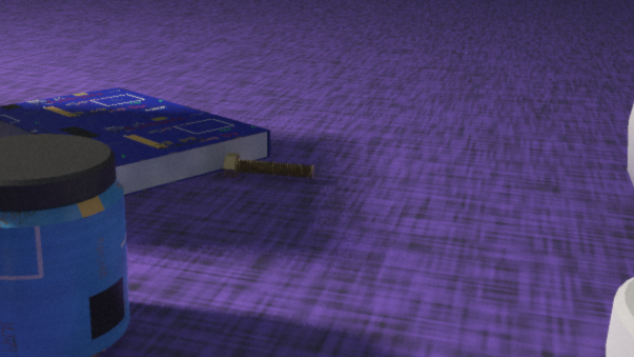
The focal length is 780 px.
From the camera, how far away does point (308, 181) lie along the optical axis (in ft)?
2.13

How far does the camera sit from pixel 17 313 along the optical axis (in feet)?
1.13

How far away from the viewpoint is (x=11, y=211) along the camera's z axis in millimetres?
334

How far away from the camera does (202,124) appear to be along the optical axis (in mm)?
712

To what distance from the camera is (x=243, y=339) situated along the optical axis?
0.40m

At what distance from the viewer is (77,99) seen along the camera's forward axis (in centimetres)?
79.3

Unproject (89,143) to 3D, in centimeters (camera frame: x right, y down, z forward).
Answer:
(-11.5, -1.8, 38.9)

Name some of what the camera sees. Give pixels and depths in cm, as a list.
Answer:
- book [136, 134]: 67.4 cm
- jar [34, 251]: 33.8 cm
- bolt [265, 169]: 64.5 cm

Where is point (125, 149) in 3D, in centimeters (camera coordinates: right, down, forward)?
(-15.7, -2.4, 63.0)

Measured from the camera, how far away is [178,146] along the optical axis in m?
0.64

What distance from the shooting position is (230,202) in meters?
0.59
